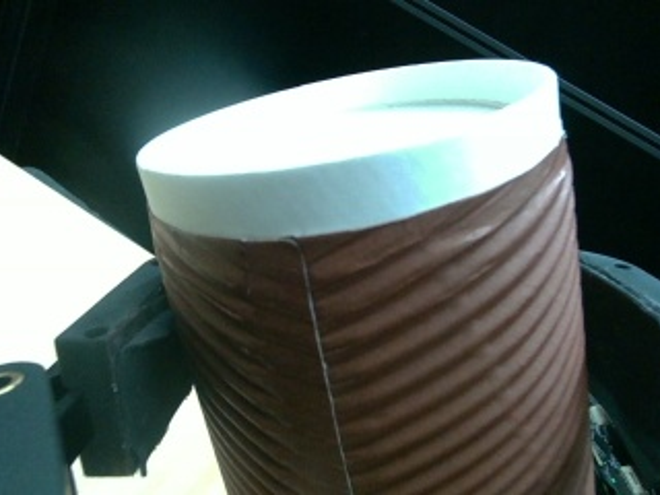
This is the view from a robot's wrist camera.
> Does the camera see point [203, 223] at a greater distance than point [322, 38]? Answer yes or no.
No.
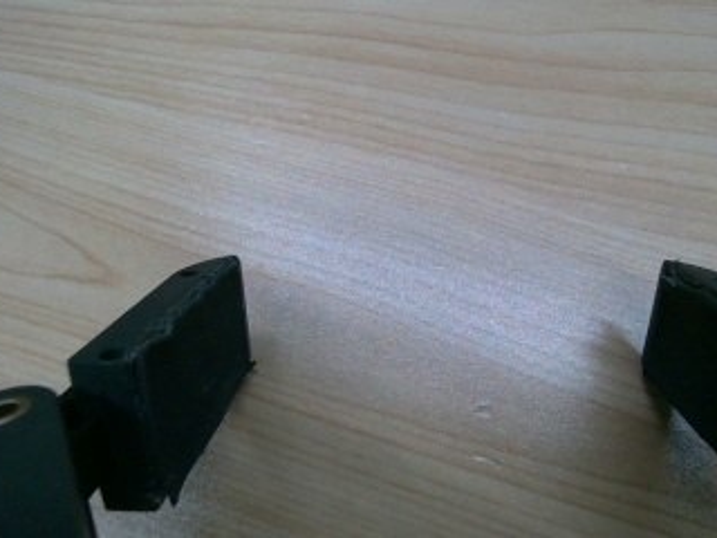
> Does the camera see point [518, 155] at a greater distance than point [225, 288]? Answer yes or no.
Yes.
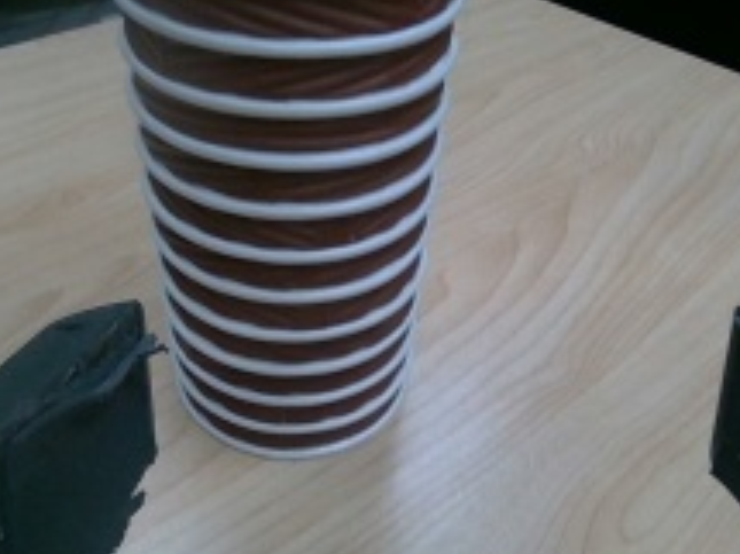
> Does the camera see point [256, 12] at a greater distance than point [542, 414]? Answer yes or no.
No.
